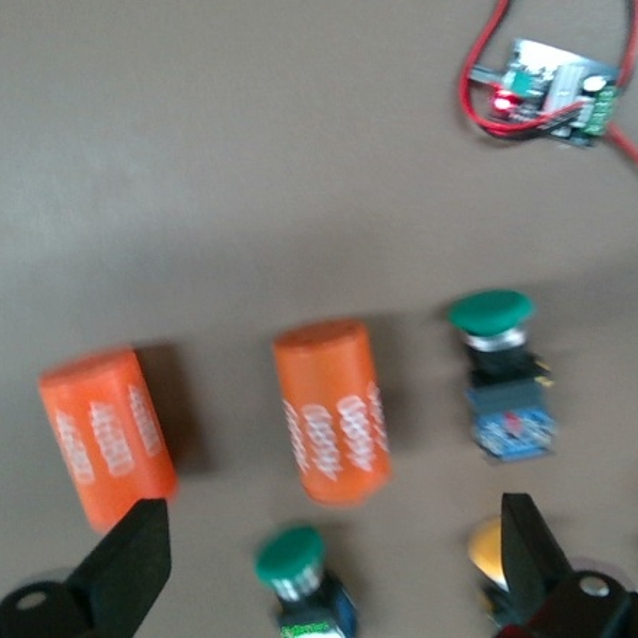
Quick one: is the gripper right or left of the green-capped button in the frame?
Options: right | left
left
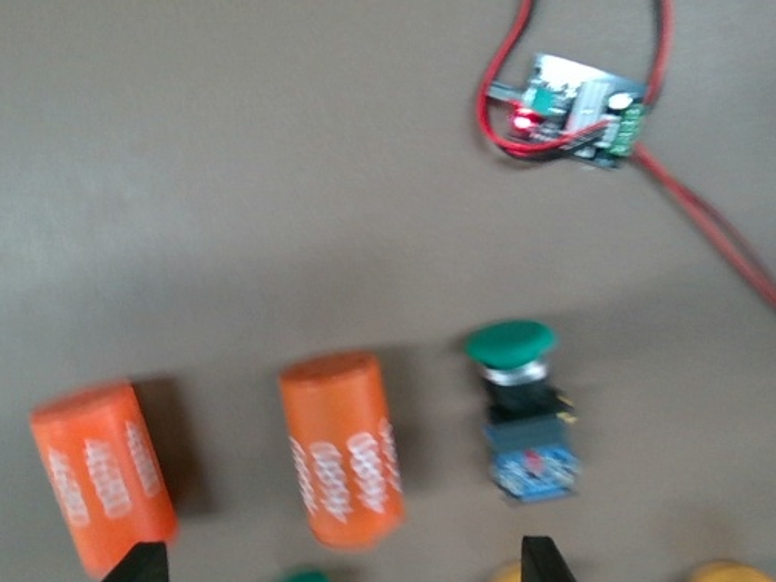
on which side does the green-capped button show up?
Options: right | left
right
